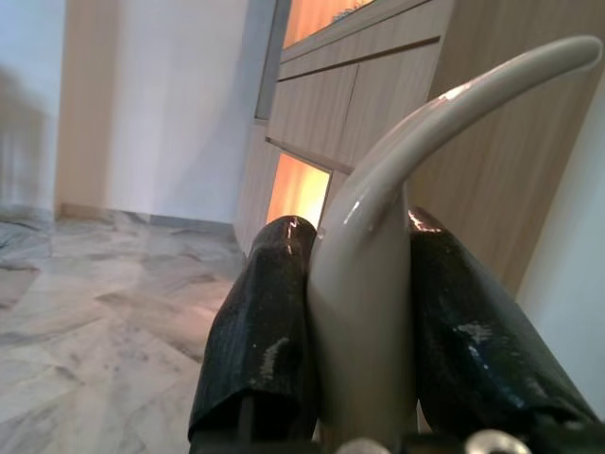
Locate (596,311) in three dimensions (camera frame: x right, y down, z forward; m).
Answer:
(0.627, 0.191, 0.813)

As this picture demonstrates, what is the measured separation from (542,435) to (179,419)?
1166 mm

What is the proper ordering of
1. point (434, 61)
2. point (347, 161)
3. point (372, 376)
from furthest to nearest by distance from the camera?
point (347, 161), point (434, 61), point (372, 376)

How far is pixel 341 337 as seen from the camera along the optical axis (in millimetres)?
65

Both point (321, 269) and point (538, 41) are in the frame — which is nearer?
point (321, 269)

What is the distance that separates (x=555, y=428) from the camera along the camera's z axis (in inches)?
2.68

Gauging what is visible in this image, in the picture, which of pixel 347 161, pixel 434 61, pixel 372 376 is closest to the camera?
pixel 372 376

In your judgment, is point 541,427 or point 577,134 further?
point 577,134

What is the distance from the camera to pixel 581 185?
874 millimetres

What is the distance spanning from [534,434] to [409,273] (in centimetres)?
3.8

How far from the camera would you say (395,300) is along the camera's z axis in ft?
0.21

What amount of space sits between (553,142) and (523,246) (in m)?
0.24

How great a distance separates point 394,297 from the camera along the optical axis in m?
0.07

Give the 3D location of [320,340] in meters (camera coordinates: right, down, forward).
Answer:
(0.003, 0.021, 0.067)

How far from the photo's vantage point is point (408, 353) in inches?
2.56

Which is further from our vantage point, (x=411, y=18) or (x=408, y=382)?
(x=411, y=18)

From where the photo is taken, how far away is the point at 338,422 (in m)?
0.07

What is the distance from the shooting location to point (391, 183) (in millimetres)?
63

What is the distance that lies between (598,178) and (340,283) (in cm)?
102.0

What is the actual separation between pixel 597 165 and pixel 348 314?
1.03 meters

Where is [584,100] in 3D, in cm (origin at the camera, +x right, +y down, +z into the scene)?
(62.9, -27.1, 84.9)

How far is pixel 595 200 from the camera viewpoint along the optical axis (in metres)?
0.85

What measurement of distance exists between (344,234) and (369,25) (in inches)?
47.72
